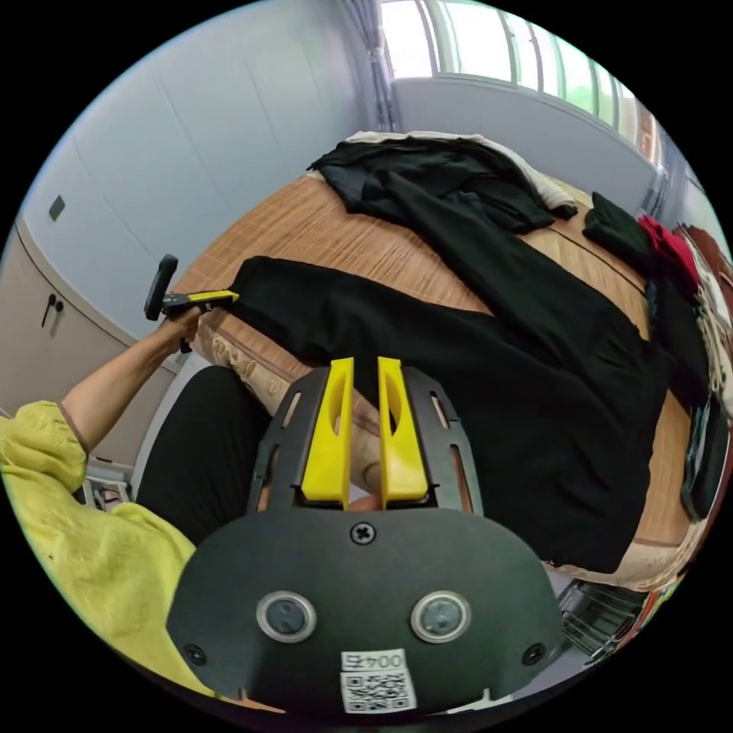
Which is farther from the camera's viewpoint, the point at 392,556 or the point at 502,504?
the point at 502,504

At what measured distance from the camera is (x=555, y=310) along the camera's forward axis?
1.018ft

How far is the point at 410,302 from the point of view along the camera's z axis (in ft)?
1.15

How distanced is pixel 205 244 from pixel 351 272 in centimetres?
126.8

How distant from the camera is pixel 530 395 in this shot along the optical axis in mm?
259

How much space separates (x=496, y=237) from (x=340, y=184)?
572 mm

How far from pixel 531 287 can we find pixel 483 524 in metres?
0.47

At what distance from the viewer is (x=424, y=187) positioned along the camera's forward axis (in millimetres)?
470

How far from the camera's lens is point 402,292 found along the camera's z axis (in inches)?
14.39

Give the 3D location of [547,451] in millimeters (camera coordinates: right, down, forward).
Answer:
(260, 117, 231)

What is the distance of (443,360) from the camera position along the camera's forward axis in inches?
12.00

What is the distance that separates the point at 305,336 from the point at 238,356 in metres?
0.16

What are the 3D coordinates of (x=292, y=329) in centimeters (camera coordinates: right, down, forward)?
(-14.3, -7.7, 37.2)

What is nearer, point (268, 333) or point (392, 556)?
point (392, 556)

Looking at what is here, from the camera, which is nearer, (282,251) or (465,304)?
(465,304)

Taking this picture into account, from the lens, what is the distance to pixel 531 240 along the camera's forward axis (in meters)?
0.41

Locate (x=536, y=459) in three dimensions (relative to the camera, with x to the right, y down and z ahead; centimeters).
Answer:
(23.8, 12.5, 23.1)

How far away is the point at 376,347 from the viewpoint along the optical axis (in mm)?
328

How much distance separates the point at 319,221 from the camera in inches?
21.46

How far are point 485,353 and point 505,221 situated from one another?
42.8cm

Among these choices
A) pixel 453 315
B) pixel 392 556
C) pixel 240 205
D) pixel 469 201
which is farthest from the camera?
pixel 240 205

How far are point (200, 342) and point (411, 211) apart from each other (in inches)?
25.52

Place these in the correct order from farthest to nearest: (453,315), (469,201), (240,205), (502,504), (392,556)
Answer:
(240,205) > (469,201) > (453,315) > (502,504) > (392,556)
